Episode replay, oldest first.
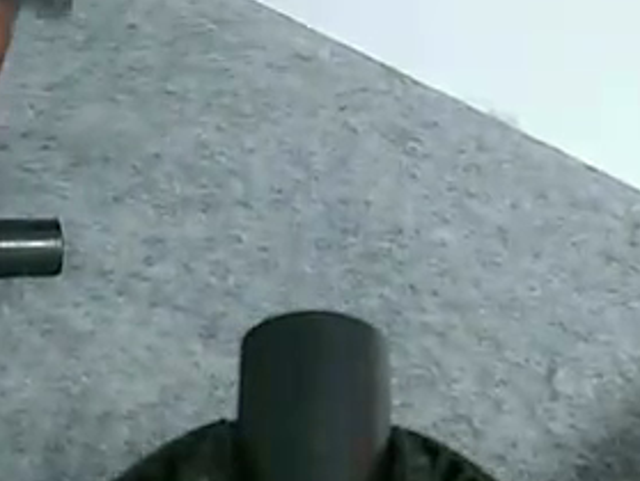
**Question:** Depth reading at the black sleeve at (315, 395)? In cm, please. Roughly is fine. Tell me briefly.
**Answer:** That's 13 centimeters.

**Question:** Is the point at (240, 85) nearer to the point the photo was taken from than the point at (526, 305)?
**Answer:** Nope.

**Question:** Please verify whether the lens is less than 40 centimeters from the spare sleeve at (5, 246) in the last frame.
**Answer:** Yep.

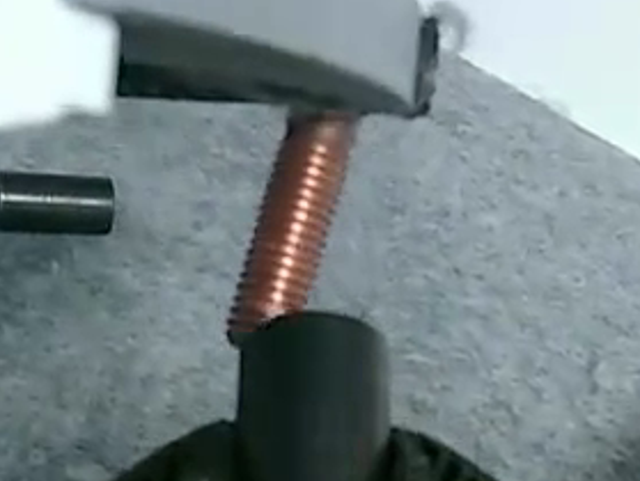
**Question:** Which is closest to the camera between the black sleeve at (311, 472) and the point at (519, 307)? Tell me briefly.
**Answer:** the black sleeve at (311, 472)

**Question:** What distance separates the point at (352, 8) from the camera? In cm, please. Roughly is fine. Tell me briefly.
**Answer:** The depth is 10 centimeters.

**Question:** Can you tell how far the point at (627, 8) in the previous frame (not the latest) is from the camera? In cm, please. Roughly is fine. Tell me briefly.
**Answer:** Its depth is about 45 centimeters.

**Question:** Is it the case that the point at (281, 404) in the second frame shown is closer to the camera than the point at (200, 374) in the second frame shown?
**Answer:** Yep.

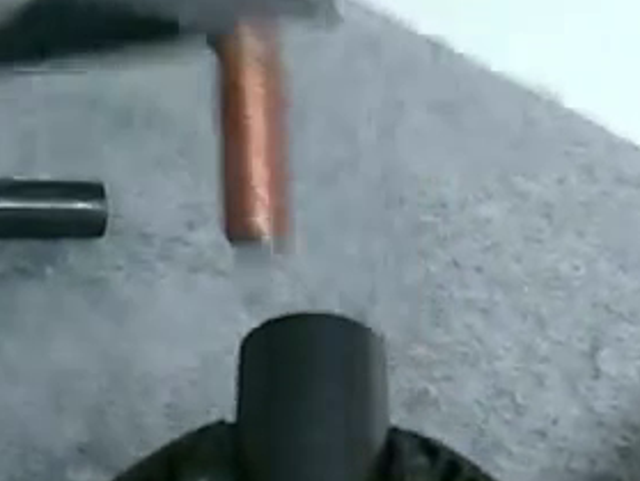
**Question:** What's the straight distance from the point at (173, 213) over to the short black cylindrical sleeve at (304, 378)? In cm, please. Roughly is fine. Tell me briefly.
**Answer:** It's about 22 centimeters.

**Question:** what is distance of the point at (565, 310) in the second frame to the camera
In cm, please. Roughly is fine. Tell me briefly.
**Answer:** Depth: 36 centimeters.

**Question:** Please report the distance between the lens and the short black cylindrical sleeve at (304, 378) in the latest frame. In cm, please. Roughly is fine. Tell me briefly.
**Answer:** It's about 13 centimeters away.

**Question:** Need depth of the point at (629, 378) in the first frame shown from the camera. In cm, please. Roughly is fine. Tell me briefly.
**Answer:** It's roughly 35 centimeters from the lens.

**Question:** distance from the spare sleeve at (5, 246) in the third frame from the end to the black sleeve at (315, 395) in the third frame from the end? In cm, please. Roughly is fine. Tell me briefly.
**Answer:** They're about 21 centimeters apart.

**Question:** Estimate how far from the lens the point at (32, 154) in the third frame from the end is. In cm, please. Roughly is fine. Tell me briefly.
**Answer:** Approximately 38 centimeters.

